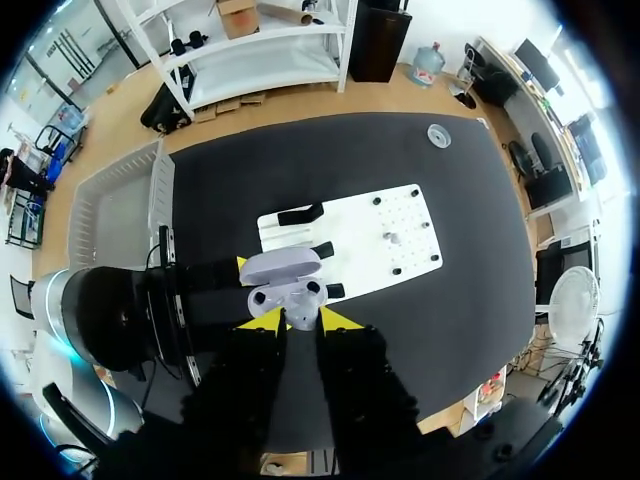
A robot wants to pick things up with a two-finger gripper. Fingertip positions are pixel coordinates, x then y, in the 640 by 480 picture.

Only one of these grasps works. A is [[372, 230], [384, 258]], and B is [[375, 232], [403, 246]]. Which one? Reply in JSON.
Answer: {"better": "B", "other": "slips"}

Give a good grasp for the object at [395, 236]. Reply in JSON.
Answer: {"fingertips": [[388, 229], [389, 250]]}

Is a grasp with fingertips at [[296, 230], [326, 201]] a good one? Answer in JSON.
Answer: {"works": false, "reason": "slips"}

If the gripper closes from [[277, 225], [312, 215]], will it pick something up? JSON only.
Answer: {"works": false, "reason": "finger_hits_object"}

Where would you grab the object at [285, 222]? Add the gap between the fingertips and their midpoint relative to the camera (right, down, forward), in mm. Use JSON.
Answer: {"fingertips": [[298, 206], [303, 231]], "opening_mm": 41, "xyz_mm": [-11, -23, 329]}

